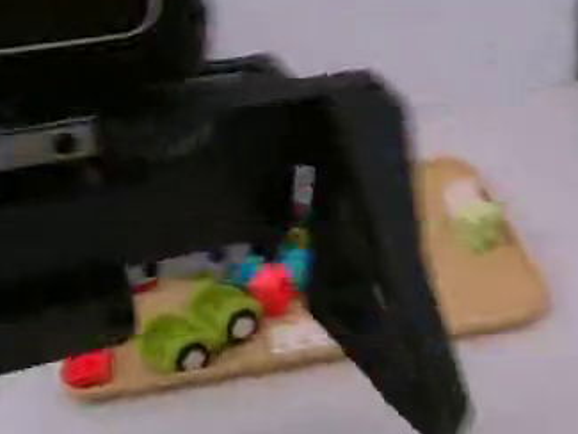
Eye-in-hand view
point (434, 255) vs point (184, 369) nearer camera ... point (184, 369)
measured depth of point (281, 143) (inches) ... 6.8
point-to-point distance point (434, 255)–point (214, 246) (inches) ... 17.2
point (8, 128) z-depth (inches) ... 6.1
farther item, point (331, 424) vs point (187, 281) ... point (187, 281)
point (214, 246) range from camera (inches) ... 7.3
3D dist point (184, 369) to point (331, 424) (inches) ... 5.0
